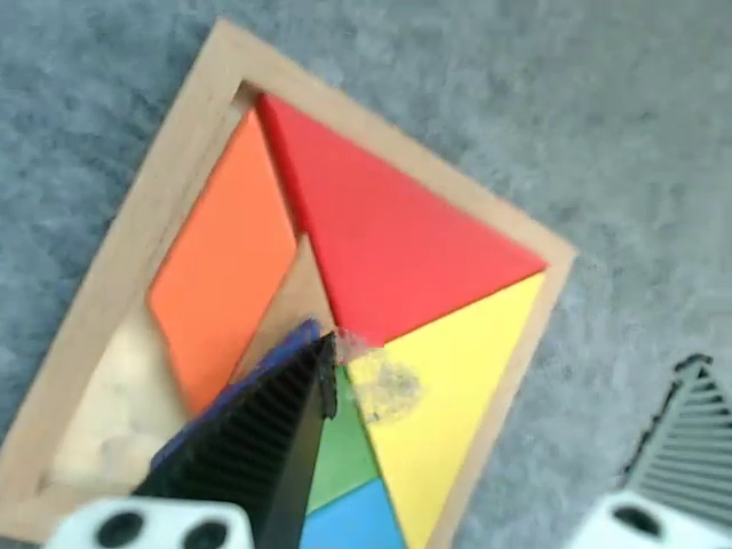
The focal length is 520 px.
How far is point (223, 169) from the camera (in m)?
0.116
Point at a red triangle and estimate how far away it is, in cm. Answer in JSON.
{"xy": [389, 240], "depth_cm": 13.3}
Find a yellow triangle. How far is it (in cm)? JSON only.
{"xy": [458, 388], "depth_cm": 14.7}
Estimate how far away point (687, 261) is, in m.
0.197
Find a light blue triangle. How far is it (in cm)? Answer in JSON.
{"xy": [356, 522], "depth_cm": 13.8}
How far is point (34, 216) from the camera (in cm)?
10.9
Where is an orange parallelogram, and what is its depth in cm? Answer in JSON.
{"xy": [223, 264], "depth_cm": 11.8}
